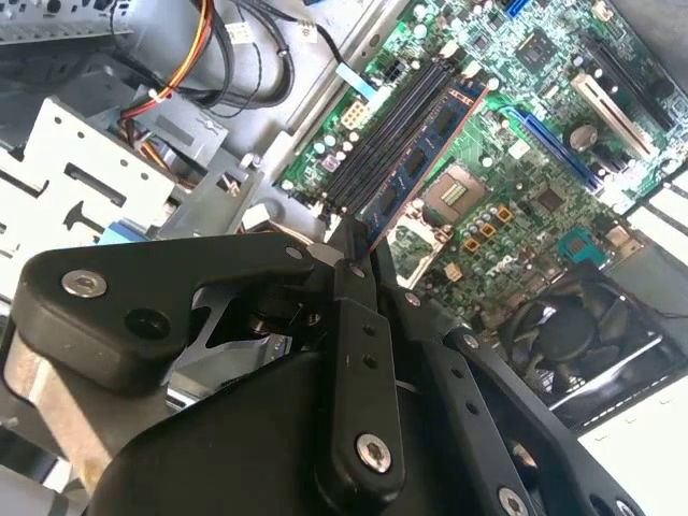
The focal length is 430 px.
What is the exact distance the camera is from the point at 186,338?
0.071 m

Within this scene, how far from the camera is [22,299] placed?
6.4 cm

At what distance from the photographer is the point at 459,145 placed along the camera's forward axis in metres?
0.328

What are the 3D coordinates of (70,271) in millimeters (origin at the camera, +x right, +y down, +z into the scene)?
(-45, 2, 70)

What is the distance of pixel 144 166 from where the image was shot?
192 mm

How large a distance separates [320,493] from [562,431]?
59 mm

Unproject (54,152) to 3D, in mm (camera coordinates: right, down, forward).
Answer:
(-130, -47, 189)

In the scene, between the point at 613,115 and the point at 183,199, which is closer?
the point at 183,199

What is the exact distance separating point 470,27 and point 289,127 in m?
0.148

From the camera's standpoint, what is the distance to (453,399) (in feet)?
0.262

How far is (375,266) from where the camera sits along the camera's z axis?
0.452 ft

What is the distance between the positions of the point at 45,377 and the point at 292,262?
5.7 centimetres

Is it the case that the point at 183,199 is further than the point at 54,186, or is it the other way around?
the point at 183,199

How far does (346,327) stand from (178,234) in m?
0.166

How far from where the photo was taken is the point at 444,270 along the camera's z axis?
385 mm

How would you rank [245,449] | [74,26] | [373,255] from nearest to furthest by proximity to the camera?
[245,449], [373,255], [74,26]

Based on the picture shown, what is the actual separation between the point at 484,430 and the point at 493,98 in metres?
0.290

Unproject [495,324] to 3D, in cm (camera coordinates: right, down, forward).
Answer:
(13.7, 6.0, 38.2)

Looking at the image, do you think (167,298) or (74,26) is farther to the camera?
(74,26)

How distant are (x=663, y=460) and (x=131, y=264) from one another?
0.329 metres

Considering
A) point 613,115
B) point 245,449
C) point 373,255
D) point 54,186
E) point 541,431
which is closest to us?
point 245,449

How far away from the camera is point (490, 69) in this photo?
0.301 meters

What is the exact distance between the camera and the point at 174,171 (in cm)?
34.0
